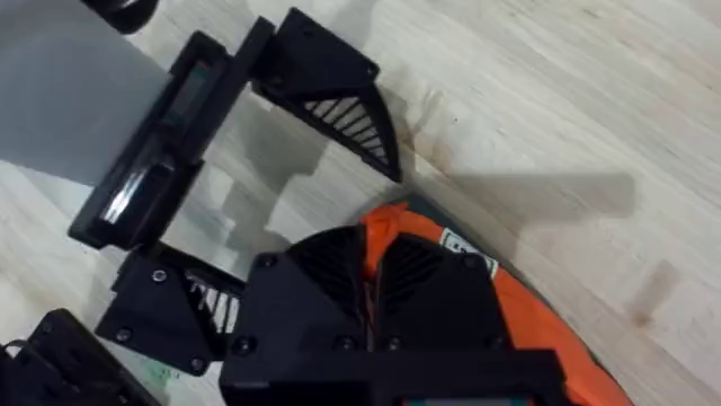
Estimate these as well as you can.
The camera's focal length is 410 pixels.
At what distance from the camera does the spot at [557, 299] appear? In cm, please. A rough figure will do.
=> 28cm
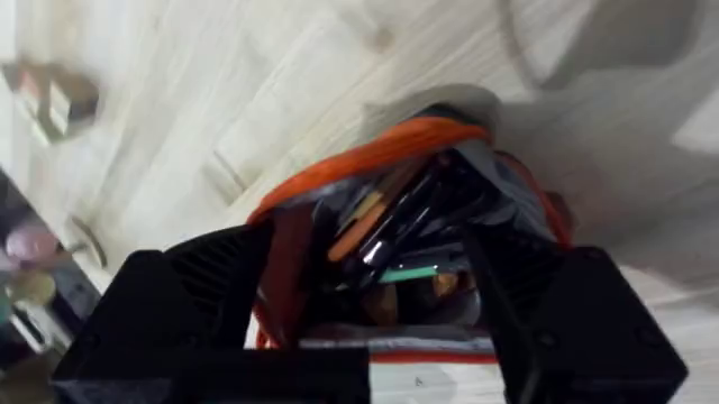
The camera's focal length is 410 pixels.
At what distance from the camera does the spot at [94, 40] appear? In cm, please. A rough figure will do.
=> 39cm
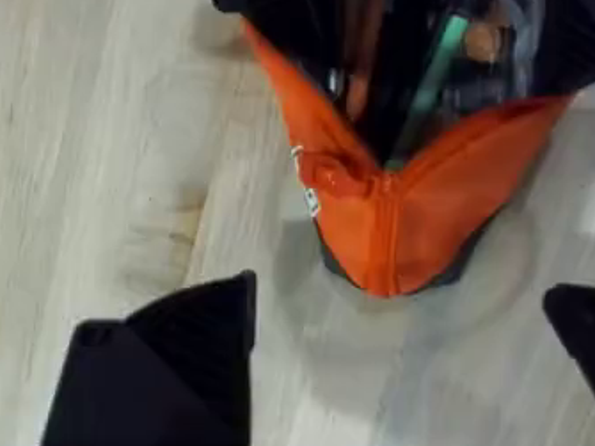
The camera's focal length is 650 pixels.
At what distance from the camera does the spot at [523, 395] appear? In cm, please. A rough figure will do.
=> 37cm
